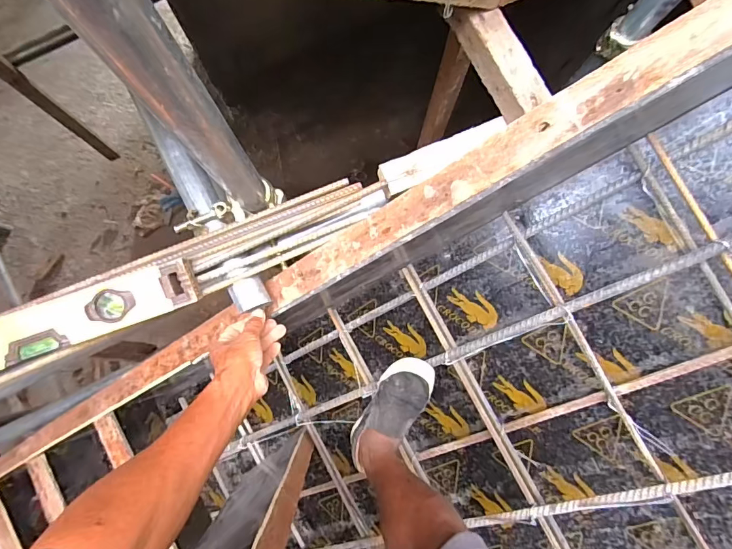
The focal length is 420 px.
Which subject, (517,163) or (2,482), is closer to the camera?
(517,163)

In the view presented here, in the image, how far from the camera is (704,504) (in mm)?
717

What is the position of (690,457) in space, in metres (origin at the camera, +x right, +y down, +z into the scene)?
(0.558, 0.315, 0.717)

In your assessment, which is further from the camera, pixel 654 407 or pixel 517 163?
pixel 654 407

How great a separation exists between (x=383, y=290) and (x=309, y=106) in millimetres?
1518

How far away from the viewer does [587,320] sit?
0.757 meters

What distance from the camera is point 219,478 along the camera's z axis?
1.255m

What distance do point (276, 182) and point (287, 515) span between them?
192.4 cm

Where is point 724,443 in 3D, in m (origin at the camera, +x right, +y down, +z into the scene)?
(0.596, 0.281, 0.692)

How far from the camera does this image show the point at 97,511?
1.053ft

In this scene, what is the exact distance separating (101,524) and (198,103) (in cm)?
32.9

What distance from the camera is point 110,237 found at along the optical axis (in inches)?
82.88

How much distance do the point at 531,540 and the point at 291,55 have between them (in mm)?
2048

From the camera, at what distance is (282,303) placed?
630mm

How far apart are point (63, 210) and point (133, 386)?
5.723 feet

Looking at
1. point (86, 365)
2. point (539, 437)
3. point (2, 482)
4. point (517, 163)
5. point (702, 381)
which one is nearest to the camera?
point (517, 163)

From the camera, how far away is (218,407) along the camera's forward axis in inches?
17.71

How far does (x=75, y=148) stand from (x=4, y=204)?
44.9 centimetres

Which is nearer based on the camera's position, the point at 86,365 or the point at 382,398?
the point at 382,398

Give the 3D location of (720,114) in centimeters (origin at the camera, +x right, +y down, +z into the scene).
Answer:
(53.0, -23.9, 62.1)

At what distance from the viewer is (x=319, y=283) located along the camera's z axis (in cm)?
59.2

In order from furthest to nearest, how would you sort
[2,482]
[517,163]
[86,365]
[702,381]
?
[86,365] > [2,482] > [702,381] > [517,163]

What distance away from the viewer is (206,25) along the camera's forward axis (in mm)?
1671
